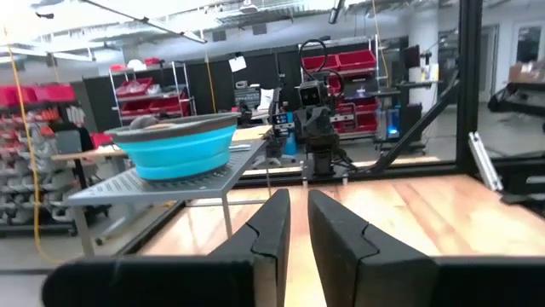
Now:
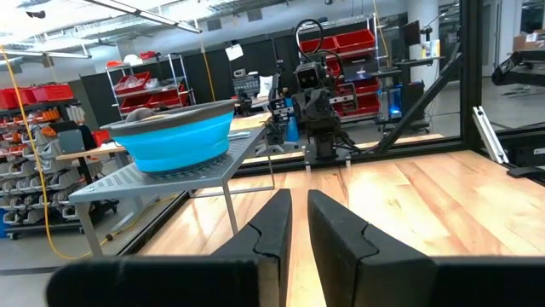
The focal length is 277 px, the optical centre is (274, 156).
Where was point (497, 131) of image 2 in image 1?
[492, 158]
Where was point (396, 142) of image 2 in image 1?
[393, 163]
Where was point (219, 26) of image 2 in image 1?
[224, 38]
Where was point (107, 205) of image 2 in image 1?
[99, 209]
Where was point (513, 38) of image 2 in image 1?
[509, 67]
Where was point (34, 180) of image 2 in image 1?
[26, 178]
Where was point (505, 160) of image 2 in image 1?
[498, 187]
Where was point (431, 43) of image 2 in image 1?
[430, 67]
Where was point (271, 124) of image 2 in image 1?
[269, 136]
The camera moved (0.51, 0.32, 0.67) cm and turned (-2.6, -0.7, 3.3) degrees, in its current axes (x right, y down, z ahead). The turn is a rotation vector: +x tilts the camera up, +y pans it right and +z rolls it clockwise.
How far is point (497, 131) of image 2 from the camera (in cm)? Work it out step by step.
Match in image 1: (492, 158)
Lens distortion: small
Without the rotation = (492, 158) rotated by (2.6, 0.7, -3.3) degrees = (497, 133)
Disparity in y = 133 − 131 = 2 px, too small to triangulate
Depth by eye ≈ 71.5 cm
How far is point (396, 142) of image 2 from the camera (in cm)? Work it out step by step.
Match in image 1: (393, 163)
Lens distortion: small
Without the rotation = (393, 163) rotated by (2.6, 0.7, -3.3) degrees = (397, 143)
Disparity in x = 397 − 396 = 1 px, too small to triangulate
Depth by eye ≈ 78.2 cm
